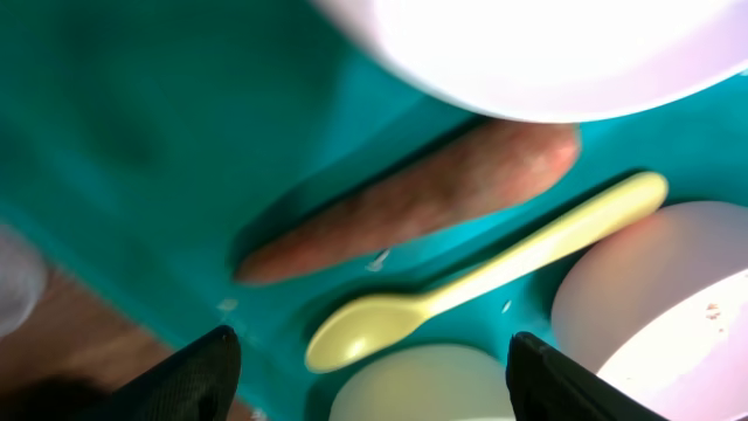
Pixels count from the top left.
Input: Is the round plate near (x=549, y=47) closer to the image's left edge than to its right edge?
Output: No.
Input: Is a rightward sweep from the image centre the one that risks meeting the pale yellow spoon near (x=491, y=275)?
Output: Yes.
